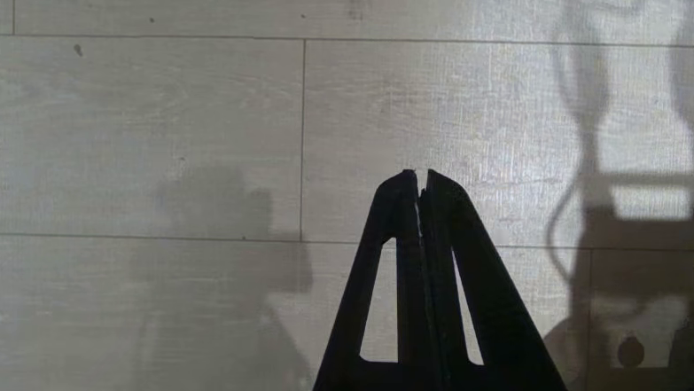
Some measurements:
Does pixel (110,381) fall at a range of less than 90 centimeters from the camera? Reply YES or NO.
YES
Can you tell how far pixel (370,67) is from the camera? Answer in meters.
0.56 meters
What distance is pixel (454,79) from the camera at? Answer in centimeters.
55 centimeters
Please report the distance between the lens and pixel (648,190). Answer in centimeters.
54 centimeters
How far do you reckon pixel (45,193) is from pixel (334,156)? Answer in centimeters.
29 centimeters
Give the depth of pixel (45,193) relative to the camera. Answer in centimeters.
58 centimeters
